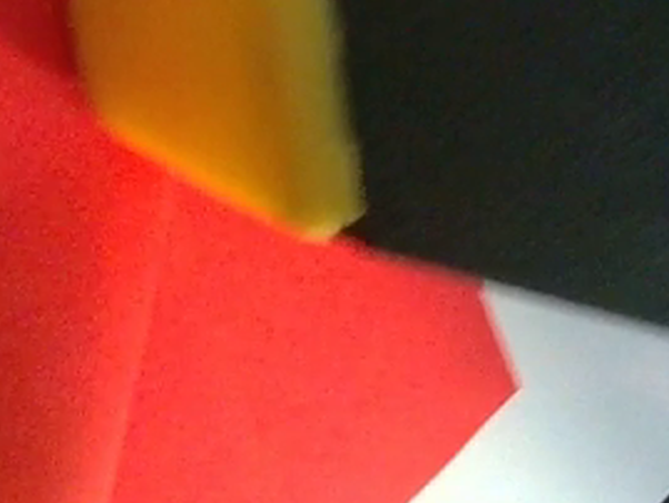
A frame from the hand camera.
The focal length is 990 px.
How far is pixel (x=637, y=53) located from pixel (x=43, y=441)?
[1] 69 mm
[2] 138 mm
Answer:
[1]
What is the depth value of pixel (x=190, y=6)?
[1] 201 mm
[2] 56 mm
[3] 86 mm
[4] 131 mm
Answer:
[3]
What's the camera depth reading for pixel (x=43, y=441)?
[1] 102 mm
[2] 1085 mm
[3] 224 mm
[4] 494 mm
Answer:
[1]
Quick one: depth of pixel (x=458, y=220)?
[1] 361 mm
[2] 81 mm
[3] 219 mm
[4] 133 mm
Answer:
[2]
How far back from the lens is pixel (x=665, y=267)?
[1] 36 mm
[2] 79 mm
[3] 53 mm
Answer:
[2]
